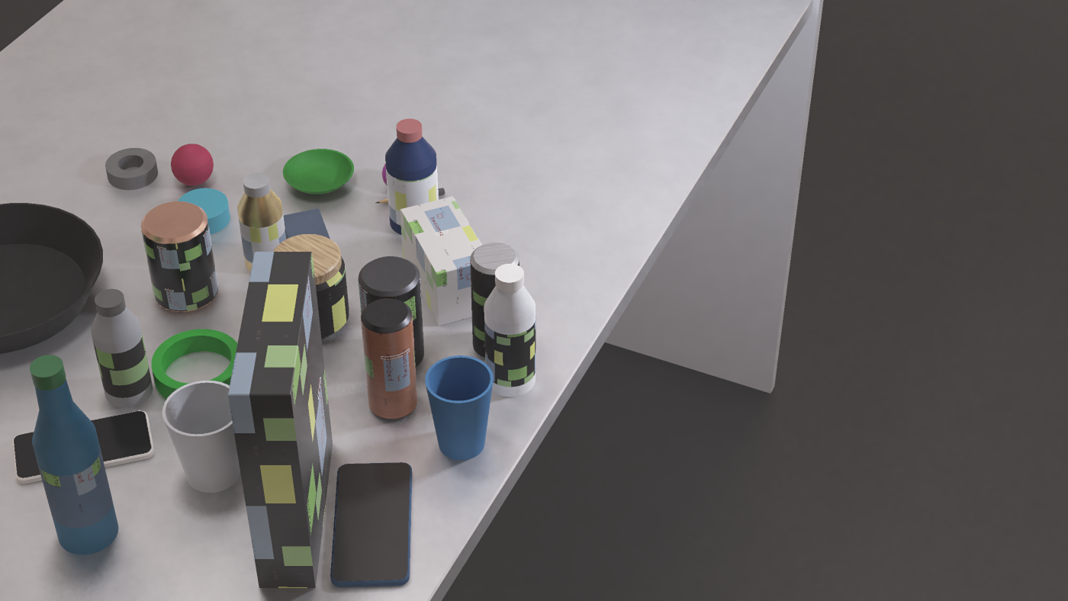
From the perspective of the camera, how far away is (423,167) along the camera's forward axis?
2.060 m

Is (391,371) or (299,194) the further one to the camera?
(299,194)

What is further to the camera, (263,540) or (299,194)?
(299,194)

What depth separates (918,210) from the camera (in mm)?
3428

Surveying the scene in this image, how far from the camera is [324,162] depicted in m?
2.222

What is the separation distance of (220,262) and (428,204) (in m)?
0.261

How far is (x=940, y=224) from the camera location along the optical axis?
339.5 centimetres

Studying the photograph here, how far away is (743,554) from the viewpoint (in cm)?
277.9

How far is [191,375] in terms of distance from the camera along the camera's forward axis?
1.943m

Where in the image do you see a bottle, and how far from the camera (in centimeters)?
(410, 171), 205.7 centimeters

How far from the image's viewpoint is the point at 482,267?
1875 millimetres

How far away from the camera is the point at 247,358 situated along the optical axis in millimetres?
1577

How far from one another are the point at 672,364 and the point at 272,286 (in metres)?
1.538

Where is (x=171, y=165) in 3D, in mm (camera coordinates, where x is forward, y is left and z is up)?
(2177, 448, 166)

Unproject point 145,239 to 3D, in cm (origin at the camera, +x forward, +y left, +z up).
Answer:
(196.3, 43.3, 6.8)

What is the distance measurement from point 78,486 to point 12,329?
1.219 ft

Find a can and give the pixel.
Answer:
[180,256]

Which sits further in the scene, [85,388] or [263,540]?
[85,388]

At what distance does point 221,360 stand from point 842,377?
1.429 metres
